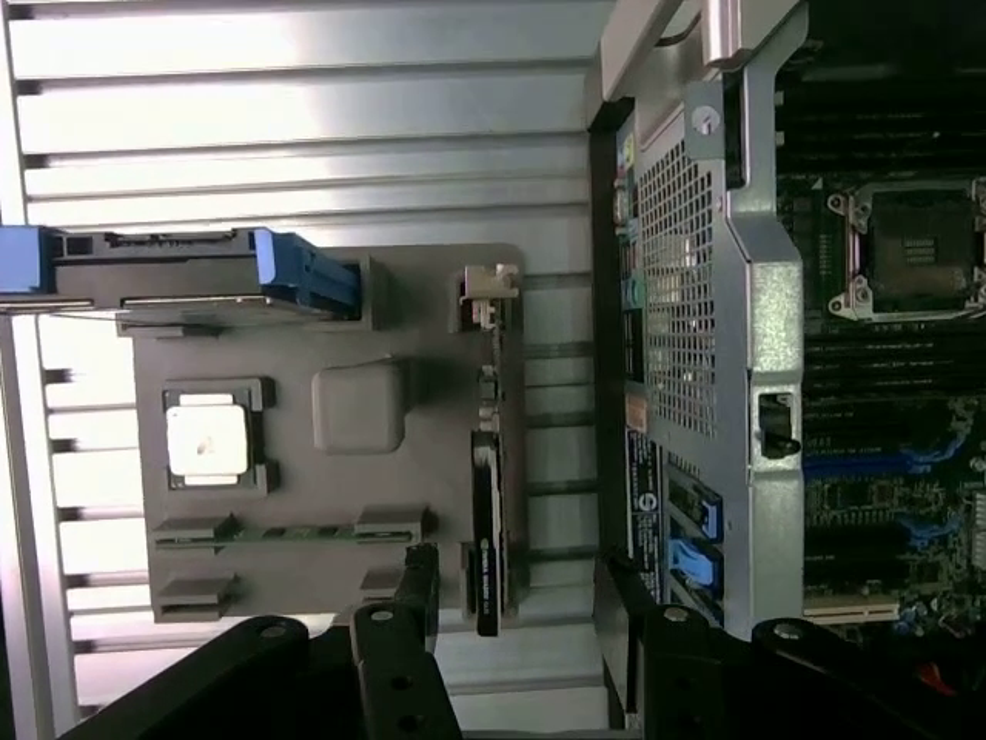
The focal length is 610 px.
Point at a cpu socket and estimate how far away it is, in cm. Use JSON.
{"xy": [915, 247], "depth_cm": 32.8}
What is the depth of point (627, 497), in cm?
33.9
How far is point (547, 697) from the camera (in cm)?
36.2
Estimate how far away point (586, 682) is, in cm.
36.2
